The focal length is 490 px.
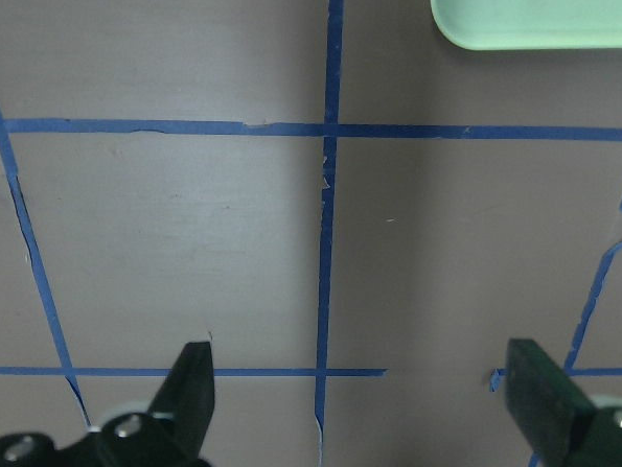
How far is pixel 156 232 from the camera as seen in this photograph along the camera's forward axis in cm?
39.5

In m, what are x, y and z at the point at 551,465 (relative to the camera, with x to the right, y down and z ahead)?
(0.057, 0.055, 0.115)

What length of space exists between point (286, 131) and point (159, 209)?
11.9 cm

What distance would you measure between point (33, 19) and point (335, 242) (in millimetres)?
262

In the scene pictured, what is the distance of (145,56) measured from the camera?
0.33m

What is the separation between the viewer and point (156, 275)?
0.41 m

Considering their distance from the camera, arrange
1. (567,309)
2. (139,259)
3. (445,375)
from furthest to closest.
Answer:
(445,375) → (567,309) → (139,259)

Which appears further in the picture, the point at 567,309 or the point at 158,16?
the point at 567,309

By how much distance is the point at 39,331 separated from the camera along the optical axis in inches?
17.46

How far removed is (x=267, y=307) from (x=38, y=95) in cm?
23.9

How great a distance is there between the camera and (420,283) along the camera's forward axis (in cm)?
42.1

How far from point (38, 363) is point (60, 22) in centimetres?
30.8

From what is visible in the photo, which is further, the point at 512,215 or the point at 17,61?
the point at 512,215

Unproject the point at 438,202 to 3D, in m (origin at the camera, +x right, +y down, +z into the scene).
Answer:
(0.101, -0.025, 0.385)

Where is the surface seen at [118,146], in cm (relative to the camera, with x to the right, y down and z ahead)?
(-14.1, -6.4, 36.3)

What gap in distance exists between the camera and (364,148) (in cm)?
36.4

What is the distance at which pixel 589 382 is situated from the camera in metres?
0.48

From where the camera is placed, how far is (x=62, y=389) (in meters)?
0.48

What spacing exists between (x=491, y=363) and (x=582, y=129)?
23.0 cm

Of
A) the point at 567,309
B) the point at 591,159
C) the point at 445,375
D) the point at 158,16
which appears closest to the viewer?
the point at 158,16

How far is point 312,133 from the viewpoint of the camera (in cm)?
35.8

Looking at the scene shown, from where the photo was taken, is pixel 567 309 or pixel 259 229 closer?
pixel 259 229

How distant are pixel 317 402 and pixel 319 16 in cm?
35.4
